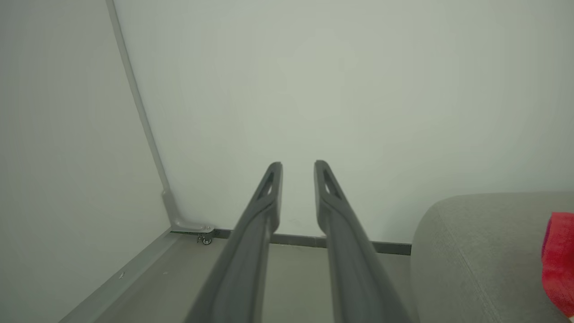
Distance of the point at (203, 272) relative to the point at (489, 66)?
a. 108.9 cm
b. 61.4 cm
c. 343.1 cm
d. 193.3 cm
a. 108.9 cm
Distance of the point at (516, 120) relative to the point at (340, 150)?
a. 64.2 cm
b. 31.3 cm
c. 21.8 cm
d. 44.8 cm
d. 44.8 cm
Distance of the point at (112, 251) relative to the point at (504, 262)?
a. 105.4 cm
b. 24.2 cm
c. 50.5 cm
a. 105.4 cm
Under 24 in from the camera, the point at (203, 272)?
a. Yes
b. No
b. No
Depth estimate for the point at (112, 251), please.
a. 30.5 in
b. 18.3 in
a. 30.5 in
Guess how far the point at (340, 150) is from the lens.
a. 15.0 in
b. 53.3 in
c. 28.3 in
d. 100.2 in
c. 28.3 in
